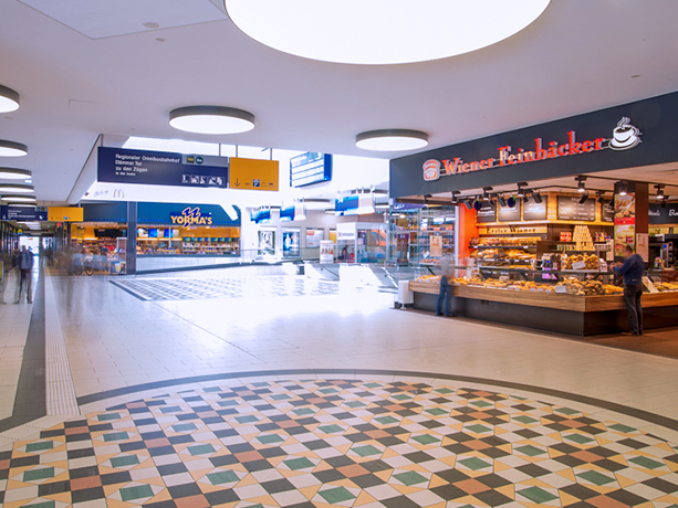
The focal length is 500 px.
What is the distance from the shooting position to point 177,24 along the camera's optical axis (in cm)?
434

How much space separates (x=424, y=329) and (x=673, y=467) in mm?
5352

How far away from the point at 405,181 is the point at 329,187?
8035 millimetres

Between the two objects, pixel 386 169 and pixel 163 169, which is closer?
pixel 163 169

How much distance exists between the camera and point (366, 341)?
7472 millimetres

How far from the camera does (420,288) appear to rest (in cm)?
1125

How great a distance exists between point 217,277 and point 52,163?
1054cm

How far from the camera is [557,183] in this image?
9.72 metres

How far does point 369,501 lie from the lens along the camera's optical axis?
2797mm

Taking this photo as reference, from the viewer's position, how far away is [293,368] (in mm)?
5846

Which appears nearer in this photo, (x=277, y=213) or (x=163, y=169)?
(x=163, y=169)

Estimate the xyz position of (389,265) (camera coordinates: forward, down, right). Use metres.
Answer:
(14.67, 0.34, 1.46)

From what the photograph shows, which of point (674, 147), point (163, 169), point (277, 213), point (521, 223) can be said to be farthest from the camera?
point (277, 213)

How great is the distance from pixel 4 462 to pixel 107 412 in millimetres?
1033

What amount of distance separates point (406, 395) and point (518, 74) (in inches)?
150

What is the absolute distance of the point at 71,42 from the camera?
4753 mm

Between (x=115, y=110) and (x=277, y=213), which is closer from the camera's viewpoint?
(x=115, y=110)

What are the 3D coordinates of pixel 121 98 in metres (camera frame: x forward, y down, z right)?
(6.71, -2.10, -2.95)

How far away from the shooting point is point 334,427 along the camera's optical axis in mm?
3941

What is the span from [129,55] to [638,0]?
4.68 meters

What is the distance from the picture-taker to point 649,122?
6772 millimetres

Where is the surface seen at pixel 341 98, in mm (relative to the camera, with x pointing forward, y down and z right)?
(6714, -2069, 24)

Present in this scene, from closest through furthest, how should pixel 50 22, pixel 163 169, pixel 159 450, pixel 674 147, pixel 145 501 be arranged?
pixel 145 501
pixel 159 450
pixel 50 22
pixel 674 147
pixel 163 169
